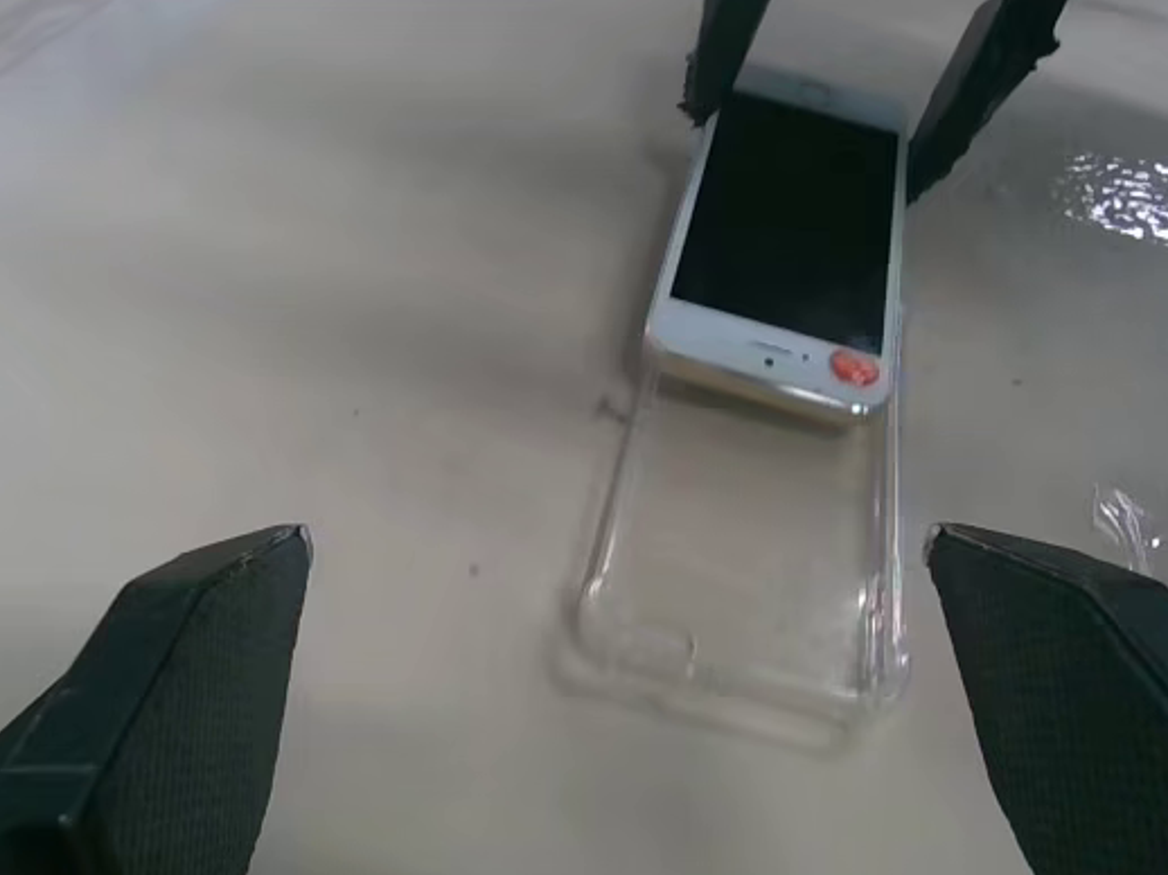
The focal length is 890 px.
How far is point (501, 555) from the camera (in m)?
0.172
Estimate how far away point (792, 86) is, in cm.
24.8
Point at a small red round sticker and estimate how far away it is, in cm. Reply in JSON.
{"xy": [860, 370], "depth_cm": 19.5}
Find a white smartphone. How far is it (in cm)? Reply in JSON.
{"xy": [774, 307], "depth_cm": 20.3}
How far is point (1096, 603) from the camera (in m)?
0.071
